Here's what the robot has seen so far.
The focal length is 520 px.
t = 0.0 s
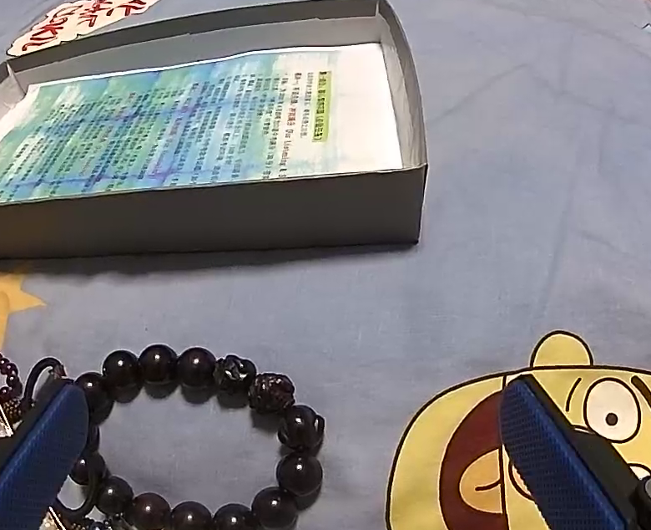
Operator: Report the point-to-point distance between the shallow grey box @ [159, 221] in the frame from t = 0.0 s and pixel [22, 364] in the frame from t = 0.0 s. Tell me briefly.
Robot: Somewhere around 3.4in.
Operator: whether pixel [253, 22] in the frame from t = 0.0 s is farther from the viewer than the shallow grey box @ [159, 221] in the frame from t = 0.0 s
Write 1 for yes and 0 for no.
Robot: 1
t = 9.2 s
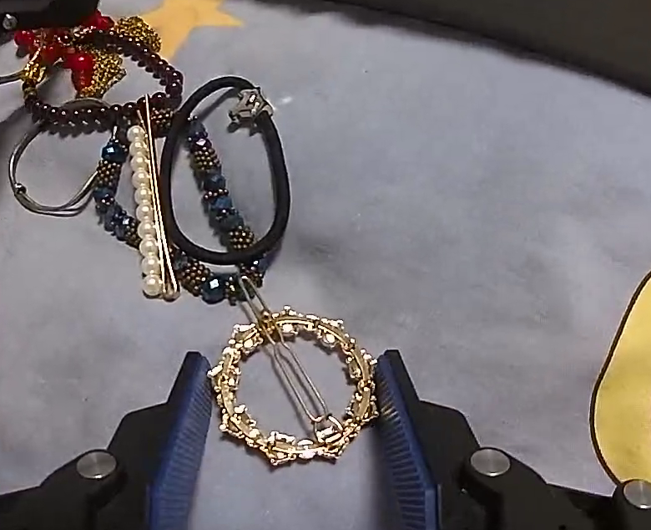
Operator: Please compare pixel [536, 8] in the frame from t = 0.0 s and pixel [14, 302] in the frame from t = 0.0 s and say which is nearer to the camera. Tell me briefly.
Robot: Pixel [14, 302] in the frame from t = 0.0 s is closer.
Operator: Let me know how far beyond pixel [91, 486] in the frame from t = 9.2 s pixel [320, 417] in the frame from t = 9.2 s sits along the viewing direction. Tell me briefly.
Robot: About 1.9in further away.
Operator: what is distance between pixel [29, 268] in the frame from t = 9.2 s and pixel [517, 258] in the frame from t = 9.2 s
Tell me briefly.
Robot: 5.6in or so.
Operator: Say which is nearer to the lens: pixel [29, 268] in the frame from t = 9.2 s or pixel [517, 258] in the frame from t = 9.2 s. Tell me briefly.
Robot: Pixel [517, 258] in the frame from t = 9.2 s is closer to the camera.
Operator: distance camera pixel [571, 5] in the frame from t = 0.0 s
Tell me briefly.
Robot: The depth is 15.1in.
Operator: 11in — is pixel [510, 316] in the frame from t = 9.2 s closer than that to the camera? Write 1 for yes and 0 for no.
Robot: 1
